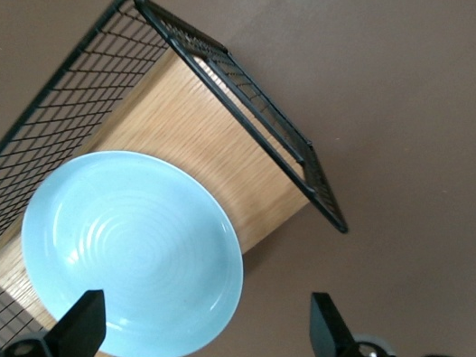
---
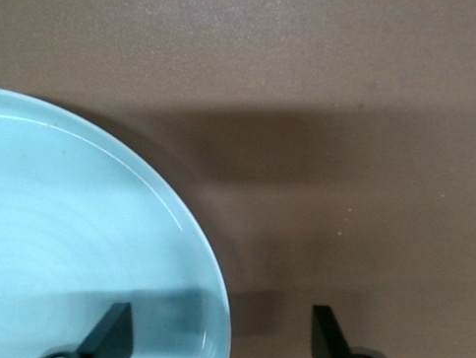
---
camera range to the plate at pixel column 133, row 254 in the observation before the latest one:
28.0 centimeters
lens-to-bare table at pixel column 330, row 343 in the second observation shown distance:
12.1 centimeters
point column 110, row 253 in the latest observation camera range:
15.6 centimeters
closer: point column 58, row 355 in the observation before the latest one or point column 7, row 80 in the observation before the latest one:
point column 58, row 355 in the observation before the latest one
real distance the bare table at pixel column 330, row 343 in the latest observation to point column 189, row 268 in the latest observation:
6.3 centimeters
